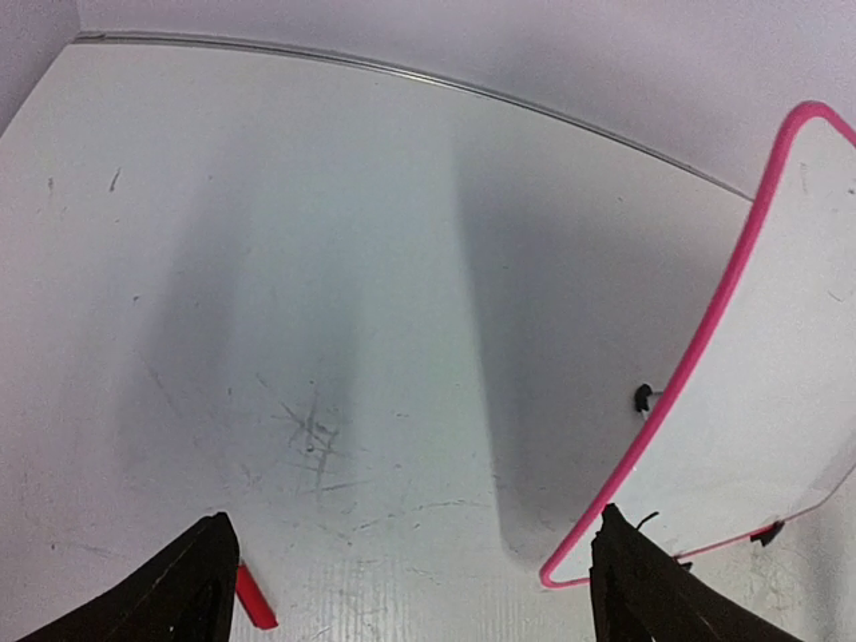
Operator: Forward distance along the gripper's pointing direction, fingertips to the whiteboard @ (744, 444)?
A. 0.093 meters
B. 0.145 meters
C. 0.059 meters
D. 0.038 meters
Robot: A
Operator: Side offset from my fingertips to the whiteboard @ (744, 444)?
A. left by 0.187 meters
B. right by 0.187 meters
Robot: B
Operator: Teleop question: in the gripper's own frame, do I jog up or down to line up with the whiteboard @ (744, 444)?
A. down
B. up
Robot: A
